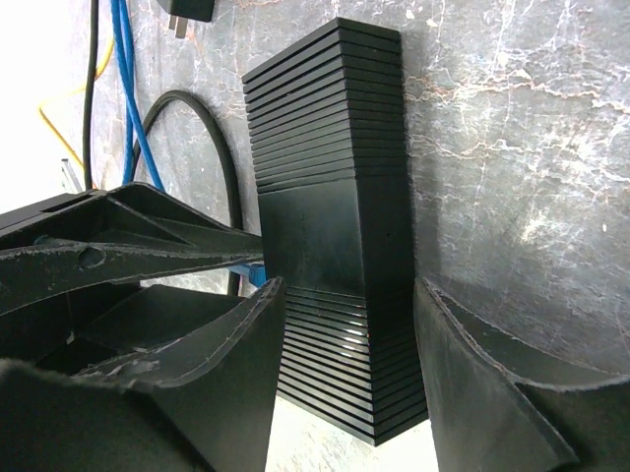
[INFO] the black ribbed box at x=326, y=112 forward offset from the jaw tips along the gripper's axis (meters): 0.041
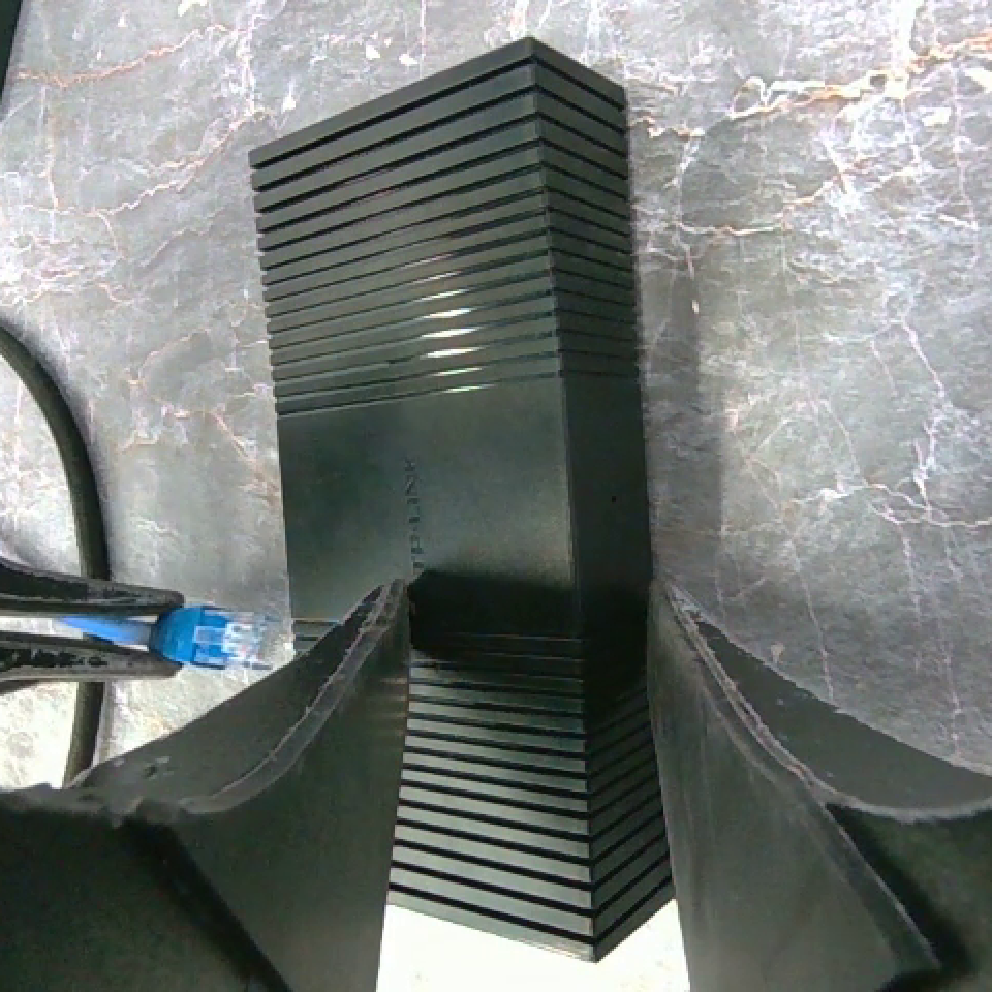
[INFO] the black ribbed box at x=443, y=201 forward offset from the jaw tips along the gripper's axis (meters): 0.045
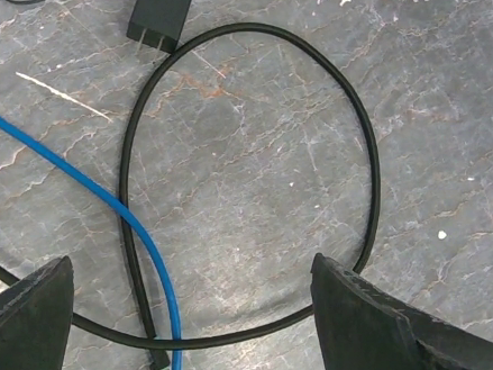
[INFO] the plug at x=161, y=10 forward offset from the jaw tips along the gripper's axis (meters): 0.227
